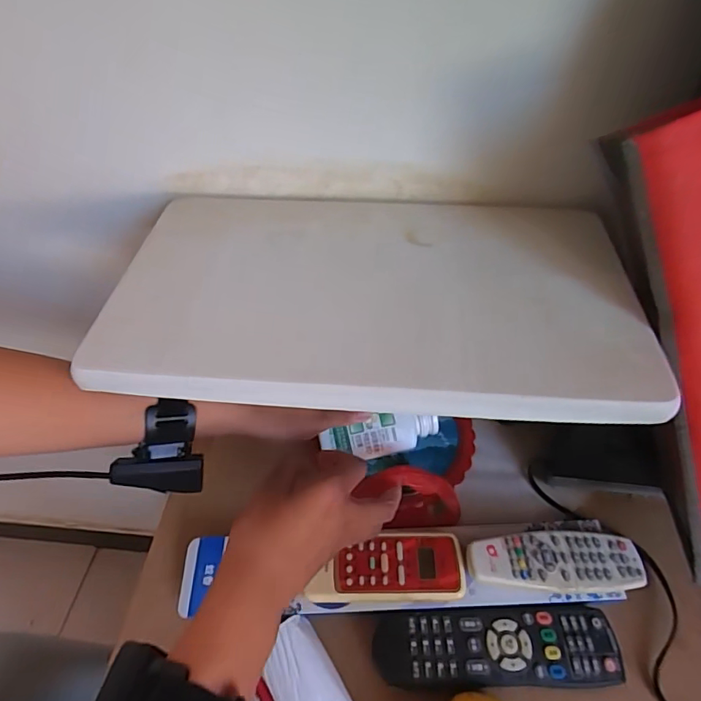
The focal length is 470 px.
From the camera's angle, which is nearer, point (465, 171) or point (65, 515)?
point (465, 171)

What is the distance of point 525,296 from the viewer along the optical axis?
1.038ft

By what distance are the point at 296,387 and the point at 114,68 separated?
231 millimetres

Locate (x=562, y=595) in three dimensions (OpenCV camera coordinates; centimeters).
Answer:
(17.3, 20.0, 38.5)

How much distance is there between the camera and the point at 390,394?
265 mm

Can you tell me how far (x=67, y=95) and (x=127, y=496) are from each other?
0.920 metres

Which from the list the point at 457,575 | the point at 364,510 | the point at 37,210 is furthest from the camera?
the point at 37,210

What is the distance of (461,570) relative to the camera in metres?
0.387

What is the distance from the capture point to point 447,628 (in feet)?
1.216

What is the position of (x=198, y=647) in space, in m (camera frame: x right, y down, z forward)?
(-0.076, 0.150, 0.237)

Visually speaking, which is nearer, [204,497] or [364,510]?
[364,510]

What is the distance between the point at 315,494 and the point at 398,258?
17.7cm

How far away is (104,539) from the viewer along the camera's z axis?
1151 millimetres

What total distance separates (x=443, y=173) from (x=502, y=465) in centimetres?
29.4

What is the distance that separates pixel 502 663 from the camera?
35.7 cm

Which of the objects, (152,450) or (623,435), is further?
(623,435)

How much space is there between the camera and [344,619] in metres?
0.385

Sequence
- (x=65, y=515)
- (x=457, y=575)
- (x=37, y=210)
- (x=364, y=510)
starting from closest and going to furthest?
(x=364, y=510)
(x=457, y=575)
(x=37, y=210)
(x=65, y=515)

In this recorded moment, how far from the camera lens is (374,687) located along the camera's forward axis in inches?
14.15

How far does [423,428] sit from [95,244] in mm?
376

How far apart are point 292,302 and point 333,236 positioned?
0.253ft

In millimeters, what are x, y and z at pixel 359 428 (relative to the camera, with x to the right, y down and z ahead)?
(9, 74, 452)

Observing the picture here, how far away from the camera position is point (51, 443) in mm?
325
